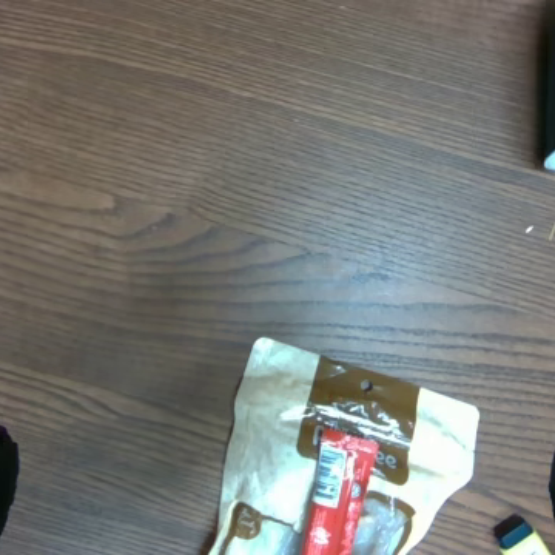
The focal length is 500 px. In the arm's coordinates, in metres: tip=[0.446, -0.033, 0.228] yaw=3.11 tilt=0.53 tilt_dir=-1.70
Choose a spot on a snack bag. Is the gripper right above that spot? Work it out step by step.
Snack bag: pixel (307, 395)
Spot straight below the gripper: (255, 355)
Error right in the image ≈ 0.034 m
Error up in the image ≈ -0.024 m
Image right, in the arm's axes = (cos(yaw), sin(yaw)) = (cos(3.11), sin(3.11)) = (-1.000, 0.032)
Image up, in the arm's axes = (-sin(yaw), cos(yaw)) = (-0.032, -1.000)
Move = error right × image right + error up × image up = 0.034 × (-1.000, 0.032) + (-0.024) × (-0.032, -1.000) = (-0.033, 0.025) m
New position = tip + move = (0.446, -0.033) + (-0.033, 0.025) = (0.413, -0.008) m
Distance to move = √((-0.033)² + 0.025²) = 0.041 m
Lined up (within 0.02 m)? 0.041 ≥ 0.02, so no
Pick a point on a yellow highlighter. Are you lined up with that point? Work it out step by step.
Yellow highlighter: pixel (518, 534)
Spot straight below the gripper: (255, 355)
Error right in the image ≈ 0.174 m
Error up in the image ≈ -0.115 m
Image right, in the arm's axes = (cos(yaw), sin(yaw)) = (cos(3.11), sin(3.11)) = (-1.000, 0.032)
Image up, in the arm's axes = (-sin(yaw), cos(yaw)) = (-0.032, -1.000)
Move = error right × image right + error up × image up = 0.174 × (-1.000, 0.032) + (-0.115) × (-0.032, -1.000) = (-0.170, 0.121) m
New position = tip + move = (0.446, -0.033) + (-0.170, 0.121) = (0.276, 0.088) m
Distance to move = √((-0.170)² + 0.121²) = 0.209 m
Lined up (within 0.02 m)? 0.209 ≥ 0.02, so no
